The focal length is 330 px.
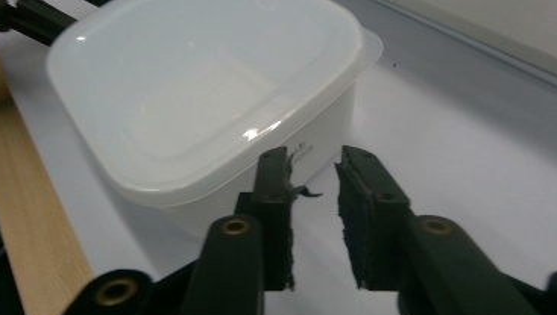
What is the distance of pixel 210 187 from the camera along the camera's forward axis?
0.361ft

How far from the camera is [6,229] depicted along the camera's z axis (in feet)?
0.69

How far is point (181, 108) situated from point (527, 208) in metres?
0.15

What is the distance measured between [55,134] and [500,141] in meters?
0.26

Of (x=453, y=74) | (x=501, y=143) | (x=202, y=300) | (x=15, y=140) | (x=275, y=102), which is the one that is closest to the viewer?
(x=202, y=300)

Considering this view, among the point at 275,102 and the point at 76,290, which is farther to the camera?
the point at 76,290

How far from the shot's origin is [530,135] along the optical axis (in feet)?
0.53

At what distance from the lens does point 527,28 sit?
0.18m

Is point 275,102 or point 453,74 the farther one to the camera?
point 453,74

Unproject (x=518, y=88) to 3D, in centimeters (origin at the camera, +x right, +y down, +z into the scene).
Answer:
(13.1, -3.8, 17.5)

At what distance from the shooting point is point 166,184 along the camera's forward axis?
0.11 metres

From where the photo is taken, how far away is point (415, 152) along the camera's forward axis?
167 mm

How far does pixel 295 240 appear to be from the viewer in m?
0.16

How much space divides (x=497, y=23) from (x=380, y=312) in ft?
0.56

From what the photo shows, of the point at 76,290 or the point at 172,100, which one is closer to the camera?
the point at 172,100

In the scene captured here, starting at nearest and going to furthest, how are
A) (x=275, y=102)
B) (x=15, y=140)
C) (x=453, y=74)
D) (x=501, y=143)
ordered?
(x=275, y=102)
(x=501, y=143)
(x=453, y=74)
(x=15, y=140)

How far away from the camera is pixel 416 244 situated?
0.205ft

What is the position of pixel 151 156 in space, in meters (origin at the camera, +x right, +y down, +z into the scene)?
(-0.043, 0.000, 0.113)

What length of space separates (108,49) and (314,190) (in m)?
0.11

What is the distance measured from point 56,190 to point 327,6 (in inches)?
7.08

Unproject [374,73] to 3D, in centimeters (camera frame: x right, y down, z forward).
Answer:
(5.8, -5.1, 19.9)

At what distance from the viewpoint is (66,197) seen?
0.19m

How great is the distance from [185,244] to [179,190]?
69 mm
